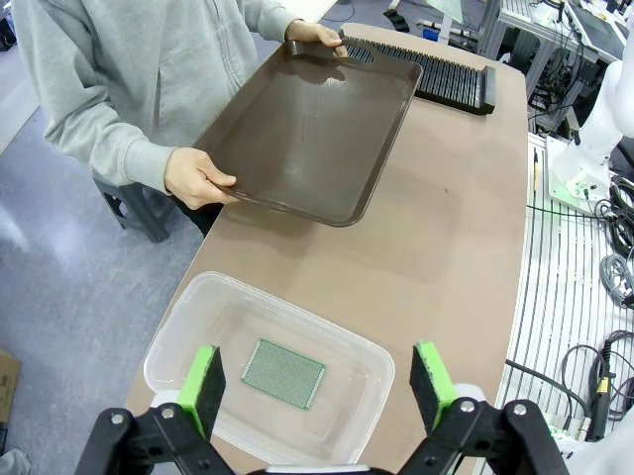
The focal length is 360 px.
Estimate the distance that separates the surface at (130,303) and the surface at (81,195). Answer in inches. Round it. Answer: 31in
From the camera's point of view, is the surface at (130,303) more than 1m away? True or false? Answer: True
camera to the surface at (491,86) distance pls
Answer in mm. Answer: 785mm
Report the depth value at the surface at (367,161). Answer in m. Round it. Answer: 0.54m
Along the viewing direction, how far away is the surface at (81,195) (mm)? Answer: 1745mm
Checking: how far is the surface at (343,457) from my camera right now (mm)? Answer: 438mm
